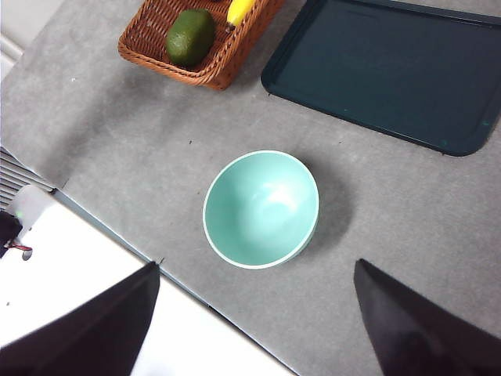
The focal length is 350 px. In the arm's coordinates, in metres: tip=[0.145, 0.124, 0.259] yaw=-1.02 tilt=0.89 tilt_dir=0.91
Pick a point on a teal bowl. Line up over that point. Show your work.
Teal bowl: pixel (261, 201)
Going straight down, the gripper lands at: (358, 324)
Error right in the image ≈ -0.090 m
Error up in the image ≈ 0.129 m
Image right, in the arm's axes = (cos(yaw), sin(yaw)) = (cos(-1.02), sin(-1.02)) = (0.523, -0.852)
Image up, in the arm's axes = (-sin(yaw), cos(yaw)) = (0.852, 0.523)
Move = error right × image right + error up × image up = -0.090 × (0.523, -0.852) + 0.129 × (0.852, 0.523) = (0.063, 0.144) m
Goal = tip + move = (0.145, 0.124) + (0.063, 0.144) = (0.208, 0.268) m
Length of the move = √(0.063² + 0.144²) = 0.157 m
Already lined up (within 0.02 m)? 0.157 ≥ 0.02, so no
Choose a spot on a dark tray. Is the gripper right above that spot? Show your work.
Dark tray: pixel (409, 72)
Going straight down, the gripper lands at: (358, 324)
Error right in the image ≈ 0.086 m
Error up in the image ≈ 0.260 m
Image right, in the arm's axes = (cos(yaw), sin(yaw)) = (cos(-1.02), sin(-1.02)) = (0.523, -0.852)
Image up, in the arm's axes = (-sin(yaw), cos(yaw)) = (0.852, 0.523)
Move = error right × image right + error up × image up = 0.086 × (0.523, -0.852) + 0.260 × (0.852, 0.523) = (0.266, 0.063) m
Goal = tip + move = (0.145, 0.124) + (0.266, 0.063) = (0.411, 0.187) m
Length of the move = √(0.266² + 0.063²) = 0.273 m
Lined up (within 0.02 m)? 0.273 ≥ 0.02, so no
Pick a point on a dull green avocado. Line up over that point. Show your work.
Dull green avocado: pixel (190, 37)
Going straight down, the gripper lands at: (358, 324)
Error right in the image ≈ -0.166 m
Error up in the image ≈ 0.351 m
Image right, in the arm's axes = (cos(yaw), sin(yaw)) = (cos(-1.02), sin(-1.02)) = (0.523, -0.852)
Image up, in the arm's axes = (-sin(yaw), cos(yaw)) = (0.852, 0.523)
Move = error right × image right + error up × image up = -0.166 × (0.523, -0.852) + 0.351 × (0.852, 0.523) = (0.212, 0.325) m
Goal = tip + move = (0.145, 0.124) + (0.212, 0.325) = (0.357, 0.449) m
Length of the move = √(0.212² + 0.325²) = 0.388 m
Already lined up (within 0.02 m)? 0.388 ≥ 0.02, so no
